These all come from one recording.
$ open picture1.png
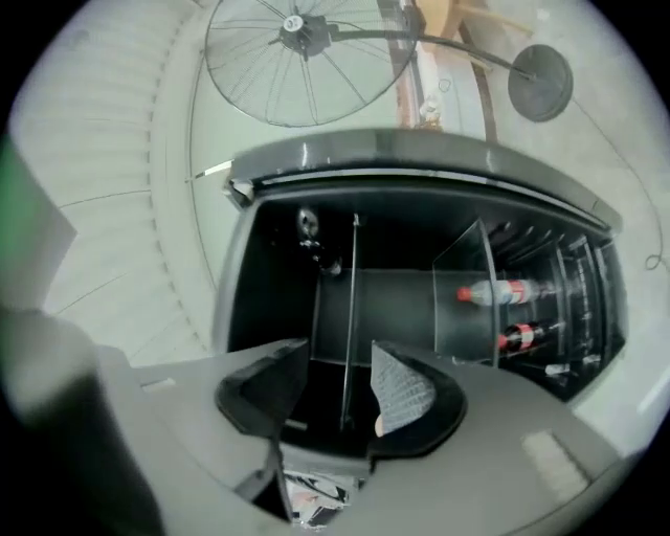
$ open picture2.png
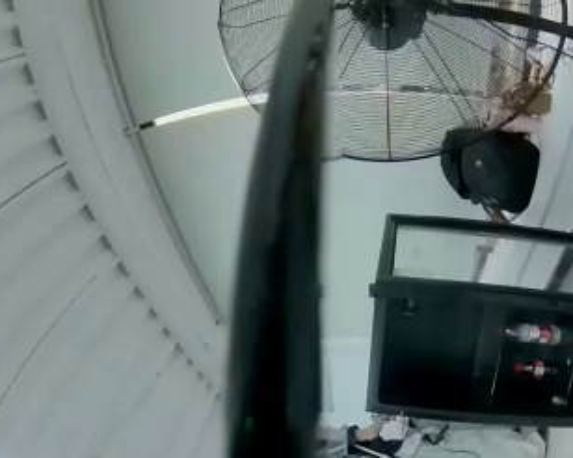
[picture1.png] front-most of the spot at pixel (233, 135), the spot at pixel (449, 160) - the spot at pixel (449, 160)
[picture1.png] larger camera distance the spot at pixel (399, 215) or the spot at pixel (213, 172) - the spot at pixel (213, 172)
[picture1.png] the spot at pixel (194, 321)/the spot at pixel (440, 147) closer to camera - the spot at pixel (440, 147)
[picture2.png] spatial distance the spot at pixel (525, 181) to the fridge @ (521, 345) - 756 millimetres
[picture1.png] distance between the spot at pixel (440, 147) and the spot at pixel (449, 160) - 20 millimetres
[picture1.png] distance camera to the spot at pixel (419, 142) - 146 millimetres
